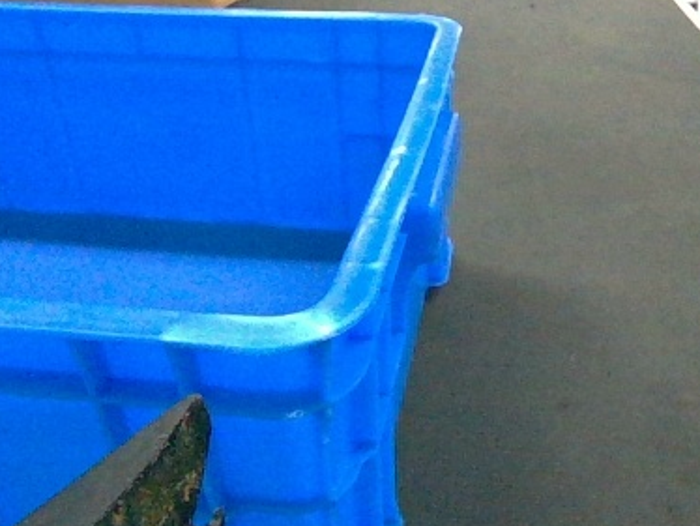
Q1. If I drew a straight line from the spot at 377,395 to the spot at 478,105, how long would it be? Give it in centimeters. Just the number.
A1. 62.6

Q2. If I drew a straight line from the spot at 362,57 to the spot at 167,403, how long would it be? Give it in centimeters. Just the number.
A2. 30.6

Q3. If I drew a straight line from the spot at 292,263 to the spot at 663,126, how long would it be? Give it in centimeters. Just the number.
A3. 46.5

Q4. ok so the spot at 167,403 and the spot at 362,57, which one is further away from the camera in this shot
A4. spot at 362,57

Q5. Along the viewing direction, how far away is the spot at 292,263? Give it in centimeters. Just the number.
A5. 52.3

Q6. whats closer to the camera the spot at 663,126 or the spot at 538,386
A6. spot at 538,386

